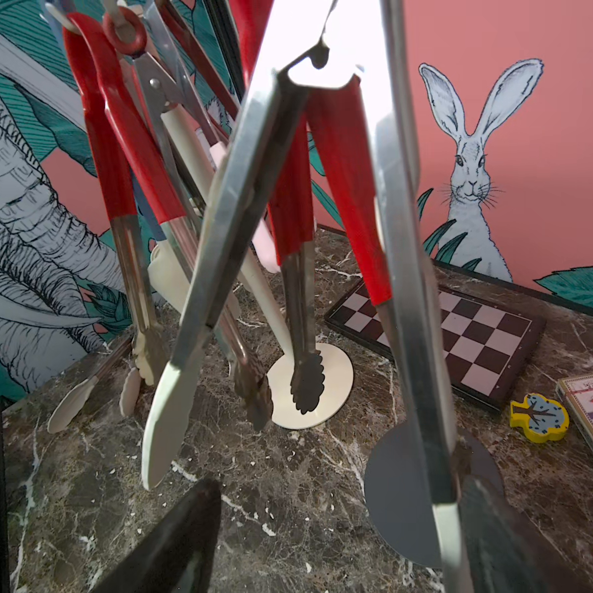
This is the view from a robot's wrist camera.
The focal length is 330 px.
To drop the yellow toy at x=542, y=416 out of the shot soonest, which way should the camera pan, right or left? left
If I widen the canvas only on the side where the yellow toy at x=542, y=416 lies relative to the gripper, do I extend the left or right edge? right
